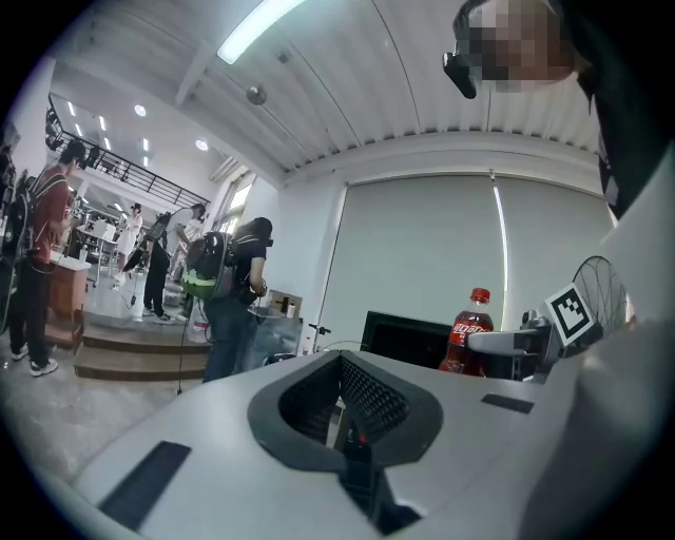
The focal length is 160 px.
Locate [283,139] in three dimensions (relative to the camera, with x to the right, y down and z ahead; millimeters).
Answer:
(-743, -1794, 1763)

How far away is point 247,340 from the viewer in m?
1.142

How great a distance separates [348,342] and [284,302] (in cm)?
79.5

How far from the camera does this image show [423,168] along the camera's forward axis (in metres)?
1.452

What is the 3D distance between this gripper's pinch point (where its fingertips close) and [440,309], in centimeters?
144.0

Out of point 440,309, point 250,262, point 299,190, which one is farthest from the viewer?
point 299,190

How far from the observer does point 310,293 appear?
1667mm

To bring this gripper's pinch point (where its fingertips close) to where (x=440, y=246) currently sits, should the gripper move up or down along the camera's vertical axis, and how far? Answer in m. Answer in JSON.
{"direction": "up", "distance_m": 0.274}

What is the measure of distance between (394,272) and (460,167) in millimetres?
1351

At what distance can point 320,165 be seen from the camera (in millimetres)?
2037

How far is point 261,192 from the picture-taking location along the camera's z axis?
296.3cm

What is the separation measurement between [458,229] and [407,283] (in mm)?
712

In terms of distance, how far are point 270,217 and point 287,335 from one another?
193.9 cm

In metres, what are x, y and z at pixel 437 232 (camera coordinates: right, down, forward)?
(0.958, -0.359, 1.359)

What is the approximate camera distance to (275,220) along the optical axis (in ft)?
7.732

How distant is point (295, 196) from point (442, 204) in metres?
1.969

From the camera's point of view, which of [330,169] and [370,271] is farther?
[330,169]

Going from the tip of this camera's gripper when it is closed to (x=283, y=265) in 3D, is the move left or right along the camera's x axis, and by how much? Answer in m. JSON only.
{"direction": "left", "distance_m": 0.708}

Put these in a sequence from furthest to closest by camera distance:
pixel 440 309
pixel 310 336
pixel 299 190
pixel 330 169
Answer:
1. pixel 299 190
2. pixel 330 169
3. pixel 310 336
4. pixel 440 309

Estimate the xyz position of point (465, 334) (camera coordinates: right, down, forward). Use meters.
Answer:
(0.176, 0.089, 0.174)

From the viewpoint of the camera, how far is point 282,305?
1.628 meters

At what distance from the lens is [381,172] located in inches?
67.16

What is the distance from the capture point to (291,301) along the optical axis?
1644 millimetres

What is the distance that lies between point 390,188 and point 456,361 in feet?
6.418

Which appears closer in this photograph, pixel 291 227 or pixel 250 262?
pixel 250 262

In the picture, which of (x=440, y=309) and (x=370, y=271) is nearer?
(x=440, y=309)

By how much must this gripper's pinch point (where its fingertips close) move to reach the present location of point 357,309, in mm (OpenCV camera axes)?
(196, 357, 1494)
